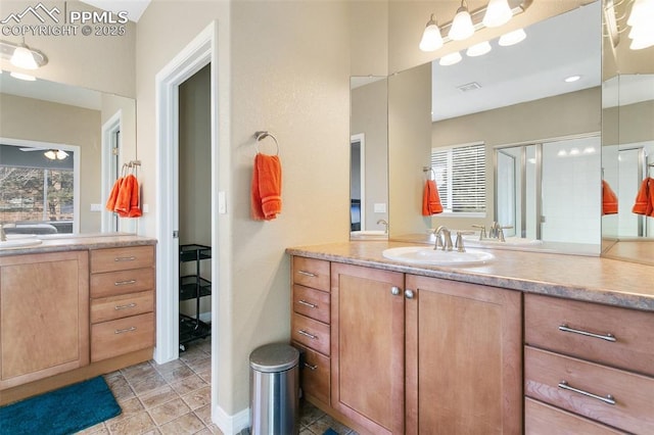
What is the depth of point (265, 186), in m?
1.612
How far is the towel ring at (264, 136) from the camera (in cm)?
167.5
